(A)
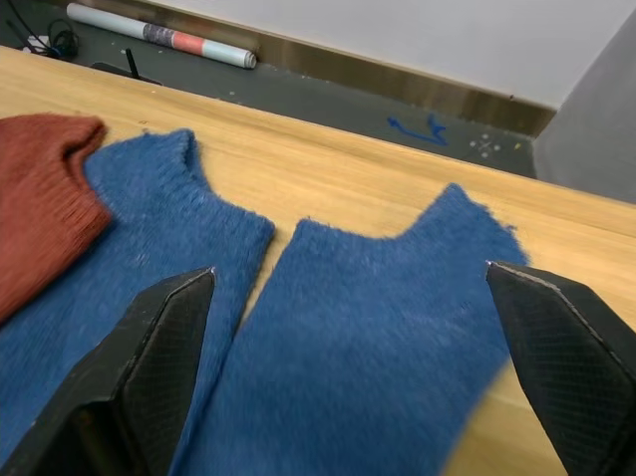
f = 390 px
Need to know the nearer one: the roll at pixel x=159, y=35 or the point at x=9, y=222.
the point at x=9, y=222

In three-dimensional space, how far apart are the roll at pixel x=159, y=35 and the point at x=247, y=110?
1084 mm

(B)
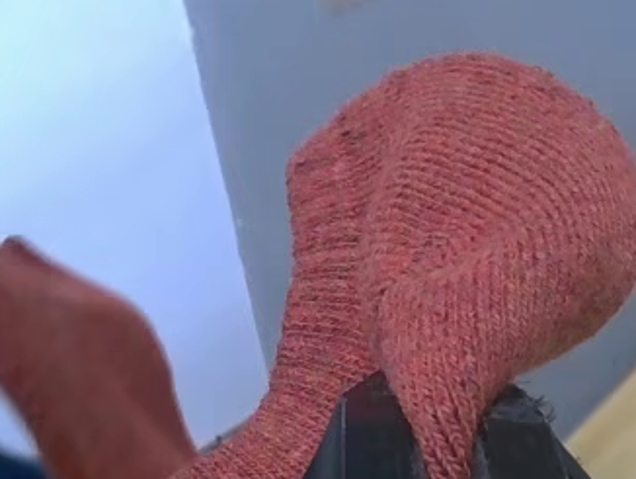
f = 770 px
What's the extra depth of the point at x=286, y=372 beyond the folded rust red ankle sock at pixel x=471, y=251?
27 mm

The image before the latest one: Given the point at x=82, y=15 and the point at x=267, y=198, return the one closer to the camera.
the point at x=267, y=198

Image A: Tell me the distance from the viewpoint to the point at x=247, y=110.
197 mm

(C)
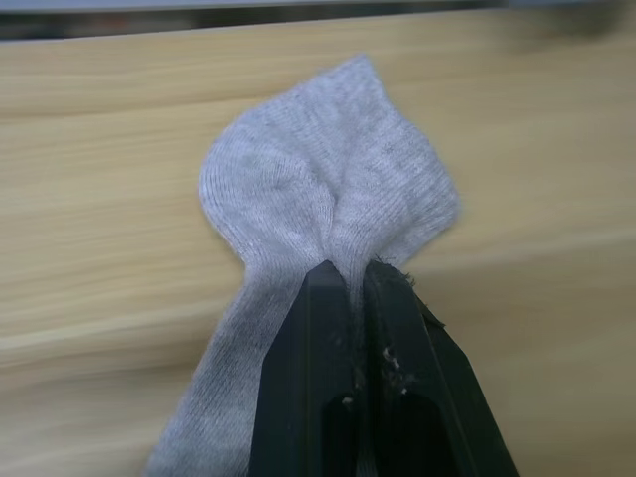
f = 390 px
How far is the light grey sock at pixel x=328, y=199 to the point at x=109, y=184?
62 mm

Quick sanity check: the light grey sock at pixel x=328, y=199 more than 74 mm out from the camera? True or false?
true

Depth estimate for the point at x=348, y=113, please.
108 mm

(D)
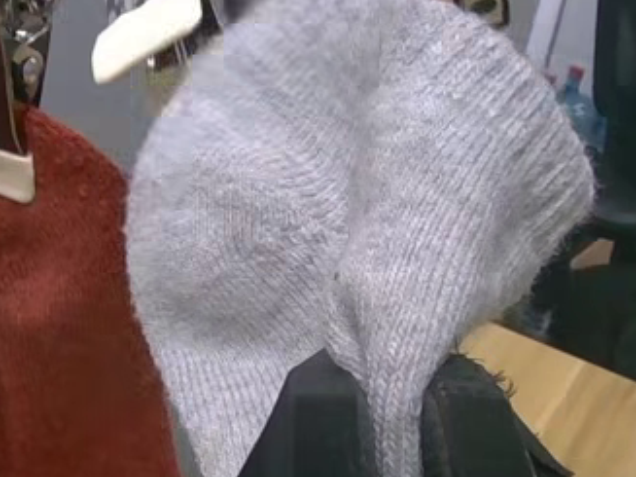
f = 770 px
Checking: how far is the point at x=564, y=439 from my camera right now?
433 mm

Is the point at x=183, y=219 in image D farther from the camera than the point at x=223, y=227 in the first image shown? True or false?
false

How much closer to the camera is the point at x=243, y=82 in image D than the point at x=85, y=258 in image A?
50 mm

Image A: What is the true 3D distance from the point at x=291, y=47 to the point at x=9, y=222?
983 mm

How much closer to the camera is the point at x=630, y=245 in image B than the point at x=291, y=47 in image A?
909 mm

